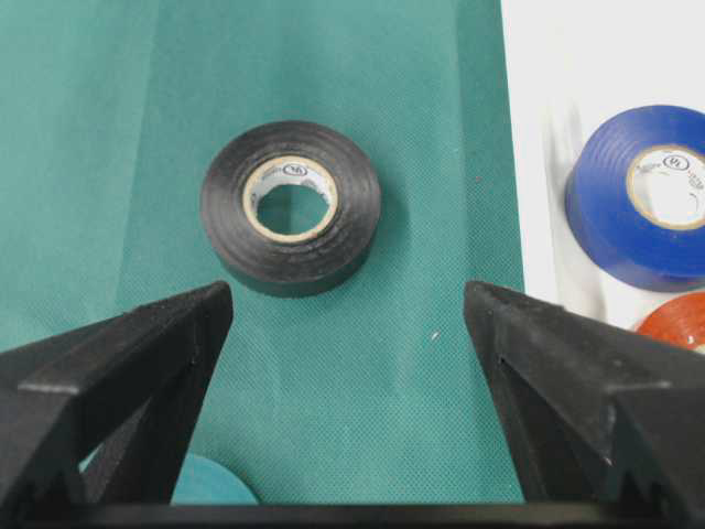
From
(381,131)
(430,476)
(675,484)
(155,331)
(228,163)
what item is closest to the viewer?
(675,484)

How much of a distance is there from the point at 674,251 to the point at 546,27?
0.13 m

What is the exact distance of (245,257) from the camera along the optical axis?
268mm

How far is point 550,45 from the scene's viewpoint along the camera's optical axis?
1.066 ft

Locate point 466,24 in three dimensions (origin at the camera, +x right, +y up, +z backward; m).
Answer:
(0.055, 0.115, -0.330)

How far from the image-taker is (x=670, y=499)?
0.08 m

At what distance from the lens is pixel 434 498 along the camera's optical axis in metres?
0.26

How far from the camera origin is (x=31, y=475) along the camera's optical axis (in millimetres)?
79

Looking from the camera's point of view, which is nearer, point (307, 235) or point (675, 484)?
point (675, 484)

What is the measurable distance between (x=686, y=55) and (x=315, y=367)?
220mm

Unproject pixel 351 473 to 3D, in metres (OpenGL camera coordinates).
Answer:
(0.001, -0.072, -0.258)

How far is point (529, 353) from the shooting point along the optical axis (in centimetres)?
11.4

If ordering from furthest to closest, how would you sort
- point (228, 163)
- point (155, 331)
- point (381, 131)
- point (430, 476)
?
point (381, 131)
point (228, 163)
point (430, 476)
point (155, 331)

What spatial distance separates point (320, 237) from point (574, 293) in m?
0.10

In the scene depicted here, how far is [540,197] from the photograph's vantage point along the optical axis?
0.25 metres

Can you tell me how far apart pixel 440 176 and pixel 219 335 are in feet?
0.57

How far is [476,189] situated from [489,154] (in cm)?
1.8

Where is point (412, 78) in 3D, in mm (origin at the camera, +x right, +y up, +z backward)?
(29, 87, -319)

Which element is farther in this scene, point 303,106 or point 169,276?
point 303,106

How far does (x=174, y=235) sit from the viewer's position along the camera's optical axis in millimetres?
291

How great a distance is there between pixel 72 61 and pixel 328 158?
0.433ft

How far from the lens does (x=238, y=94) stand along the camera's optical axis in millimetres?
315

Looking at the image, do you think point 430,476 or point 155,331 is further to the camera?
point 430,476
